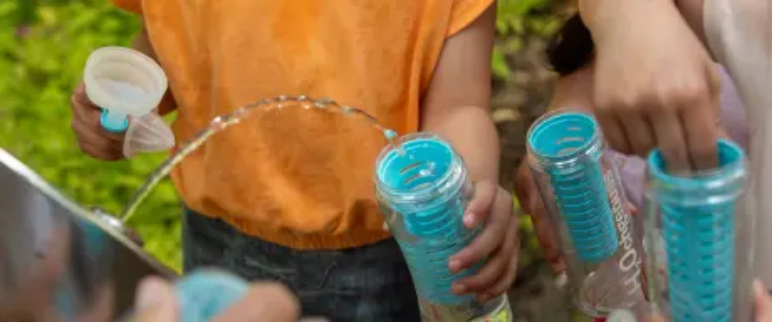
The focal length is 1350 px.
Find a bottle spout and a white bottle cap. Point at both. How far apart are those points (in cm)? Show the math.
Bottle spout: at (146, 135), depth: about 118.1 cm
White bottle cap: at (125, 81), depth: about 116.6 cm
Difference across the image: about 4.9 cm
Depth difference = 118.1 - 116.6 = 1.5 cm
Straight-line distance = sqrt(difference across the image^2 + depth difference^2) = sqrt(4.9^2 + 1.5^2) = 5.1 cm
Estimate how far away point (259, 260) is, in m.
1.363
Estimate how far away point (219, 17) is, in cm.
122.9
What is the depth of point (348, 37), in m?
1.214
